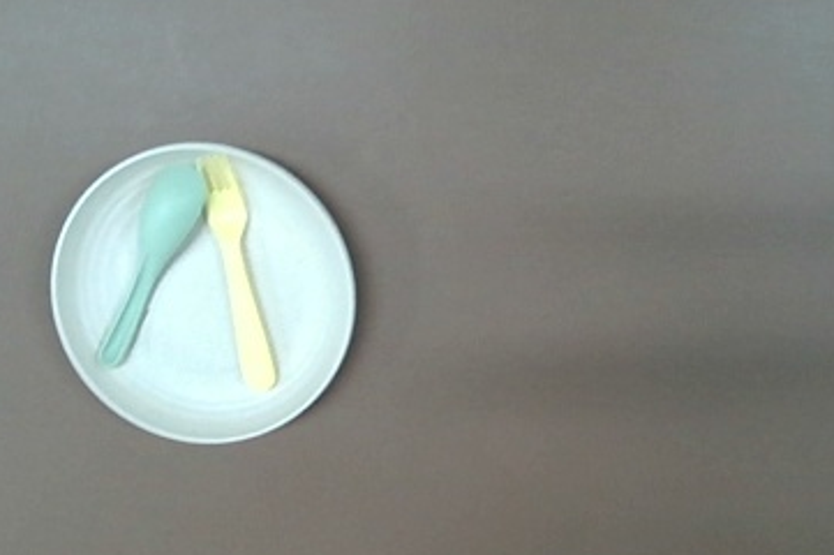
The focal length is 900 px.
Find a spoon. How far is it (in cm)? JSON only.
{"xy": [146, 262], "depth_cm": 59.0}
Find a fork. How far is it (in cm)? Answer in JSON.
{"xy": [239, 299], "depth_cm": 60.2}
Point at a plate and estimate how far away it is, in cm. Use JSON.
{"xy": [306, 267], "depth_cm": 60.1}
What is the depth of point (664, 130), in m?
0.576
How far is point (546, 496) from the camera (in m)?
0.636
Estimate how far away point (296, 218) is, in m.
0.593
